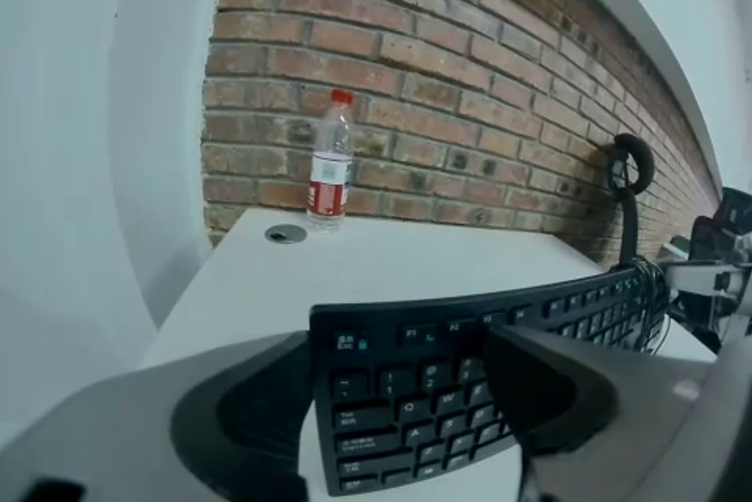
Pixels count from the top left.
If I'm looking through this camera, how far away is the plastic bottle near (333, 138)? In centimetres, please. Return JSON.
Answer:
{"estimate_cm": 33.1}
